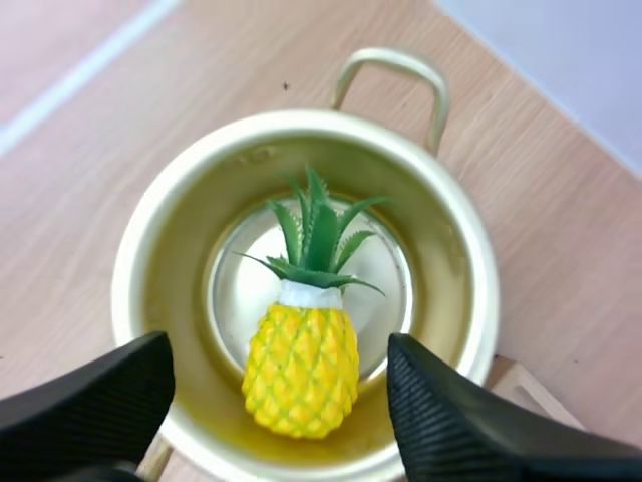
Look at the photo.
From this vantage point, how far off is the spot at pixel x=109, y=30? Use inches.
Approximately 10.4 inches
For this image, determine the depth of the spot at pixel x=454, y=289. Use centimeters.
Approximately 17.8 centimeters
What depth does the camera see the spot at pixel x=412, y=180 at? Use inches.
Approximately 7.0 inches
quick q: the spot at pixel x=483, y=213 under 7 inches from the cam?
No
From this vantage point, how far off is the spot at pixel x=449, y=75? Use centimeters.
Approximately 25.8 centimeters
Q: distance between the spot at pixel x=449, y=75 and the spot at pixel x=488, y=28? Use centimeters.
Approximately 4.2 centimeters
